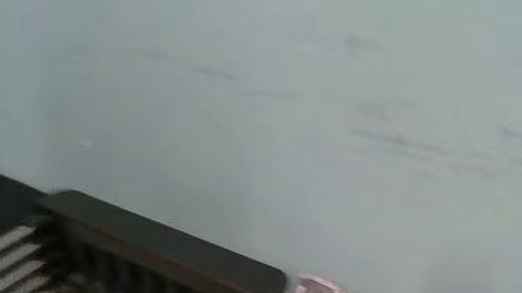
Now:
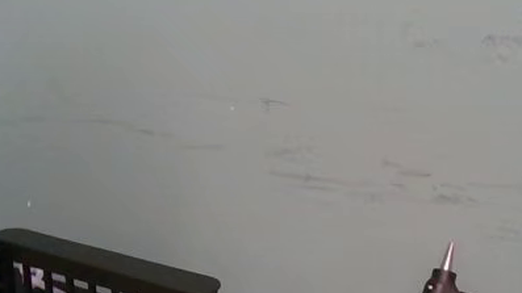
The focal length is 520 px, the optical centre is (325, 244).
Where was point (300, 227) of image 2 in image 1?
[388, 201]
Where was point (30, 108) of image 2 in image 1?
[76, 37]
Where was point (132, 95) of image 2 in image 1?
[185, 26]
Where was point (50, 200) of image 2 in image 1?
[107, 143]
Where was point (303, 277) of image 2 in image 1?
[388, 257]
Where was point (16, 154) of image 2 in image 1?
[67, 90]
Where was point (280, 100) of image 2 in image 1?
[369, 41]
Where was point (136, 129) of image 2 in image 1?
[192, 69]
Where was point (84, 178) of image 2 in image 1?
[140, 122]
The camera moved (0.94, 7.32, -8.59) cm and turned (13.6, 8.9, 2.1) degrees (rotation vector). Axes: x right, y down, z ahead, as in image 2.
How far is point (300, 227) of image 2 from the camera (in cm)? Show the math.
Match in image 1: (388, 201)
Lens distortion: small
Without the rotation = (388, 201) rotated by (-13.6, -8.9, -2.1) degrees = (307, 324)
Disparity in y = 324 - 227 = 97 px
Pixels from centre = 324 - 244 = 80 px
Depth = (focal length × move down - pixels from centre × move ahead) / disparity = (520 × 7.32 - 80 × (-8.59)) / 97 = (3806.4 - (-687.2)) / 97 = 4493.6 / 97 = 46.3 cm
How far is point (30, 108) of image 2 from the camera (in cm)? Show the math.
Match in image 1: (76, 37)
Lens distortion: small
Without the rotation = (76, 37) rotated by (-13.6, -8.9, -2.1) degrees = (-18, 169)
Disparity in y = 169 - 108 = 61 px
Pixels from centre = 169 - 244 = -75 px
Depth = (focal length × move down - pixels from centre × move ahead) / disparity = (520 × 7.32 - (-75) × (-8.59)) / 61 = (3806.4 - 644.25) / 61 = 3162.15 / 61 = 51.8 cm
